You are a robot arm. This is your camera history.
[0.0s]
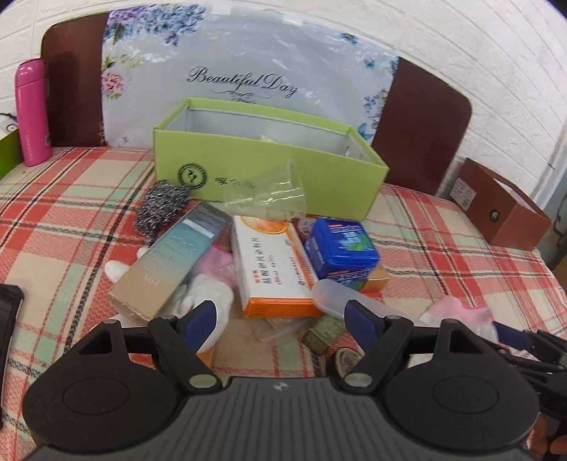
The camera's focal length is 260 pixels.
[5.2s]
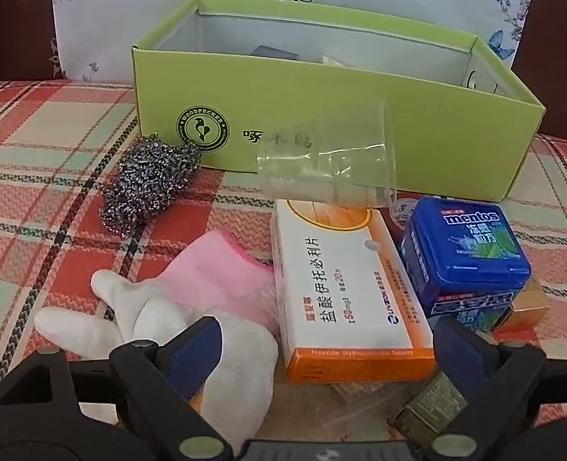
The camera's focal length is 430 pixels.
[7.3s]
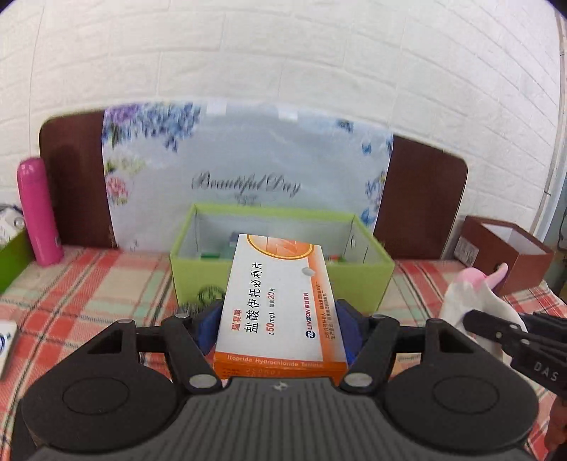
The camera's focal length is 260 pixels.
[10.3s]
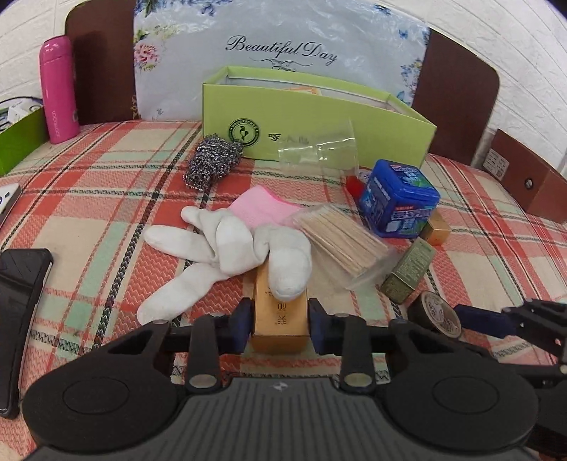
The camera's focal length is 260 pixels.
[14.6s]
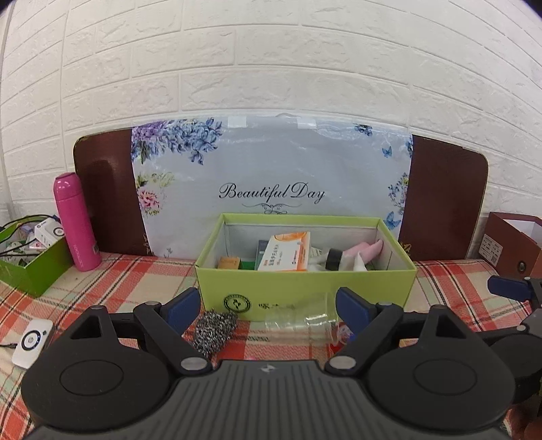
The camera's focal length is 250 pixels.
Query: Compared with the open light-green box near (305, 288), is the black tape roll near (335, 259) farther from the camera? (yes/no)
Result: Yes
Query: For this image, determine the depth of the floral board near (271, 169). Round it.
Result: 15in
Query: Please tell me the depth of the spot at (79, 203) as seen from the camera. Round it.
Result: 15in
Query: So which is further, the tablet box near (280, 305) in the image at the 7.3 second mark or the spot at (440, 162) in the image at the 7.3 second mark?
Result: The spot at (440, 162) in the image at the 7.3 second mark
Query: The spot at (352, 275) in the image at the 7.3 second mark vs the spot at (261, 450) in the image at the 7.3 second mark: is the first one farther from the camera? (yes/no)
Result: Yes
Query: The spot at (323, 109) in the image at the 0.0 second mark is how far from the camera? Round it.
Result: 15in
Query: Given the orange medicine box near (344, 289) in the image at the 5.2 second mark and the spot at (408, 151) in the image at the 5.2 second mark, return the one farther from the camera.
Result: The spot at (408, 151) in the image at the 5.2 second mark
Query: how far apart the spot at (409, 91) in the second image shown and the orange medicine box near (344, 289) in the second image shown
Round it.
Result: 5in
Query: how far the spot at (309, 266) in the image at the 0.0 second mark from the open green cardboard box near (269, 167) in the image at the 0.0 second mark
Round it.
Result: 5in
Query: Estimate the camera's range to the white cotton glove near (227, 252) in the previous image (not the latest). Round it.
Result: 7in
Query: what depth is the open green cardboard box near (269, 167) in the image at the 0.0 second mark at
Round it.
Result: 11in
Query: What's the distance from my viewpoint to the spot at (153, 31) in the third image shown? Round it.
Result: 11in
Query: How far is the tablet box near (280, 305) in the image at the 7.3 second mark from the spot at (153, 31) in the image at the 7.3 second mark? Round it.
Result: 17in
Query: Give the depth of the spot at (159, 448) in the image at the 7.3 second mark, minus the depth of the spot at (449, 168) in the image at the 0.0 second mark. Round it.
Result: -18in
